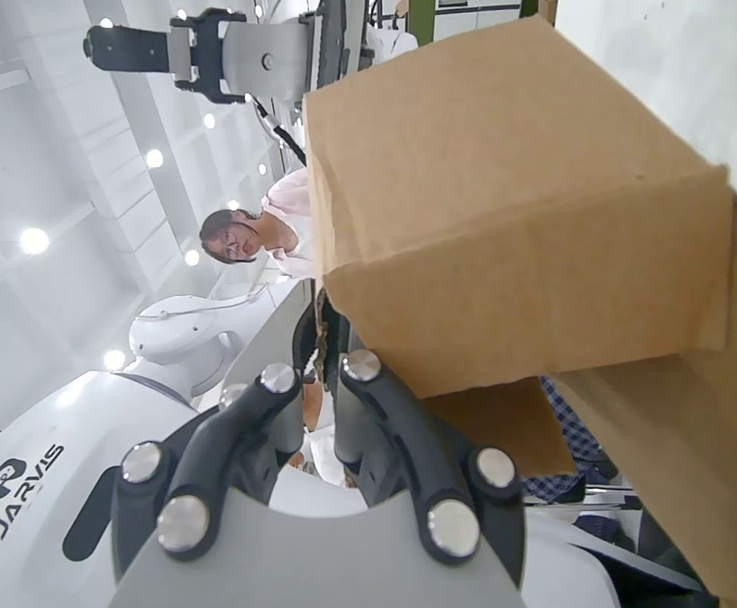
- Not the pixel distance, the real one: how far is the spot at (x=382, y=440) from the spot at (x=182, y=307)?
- 0.479 m
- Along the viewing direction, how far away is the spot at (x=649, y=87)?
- 0.282 m
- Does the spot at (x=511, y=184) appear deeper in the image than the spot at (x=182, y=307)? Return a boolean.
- False
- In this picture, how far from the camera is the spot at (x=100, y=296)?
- 3.863 m
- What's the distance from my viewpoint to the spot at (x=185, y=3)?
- 4.361 m
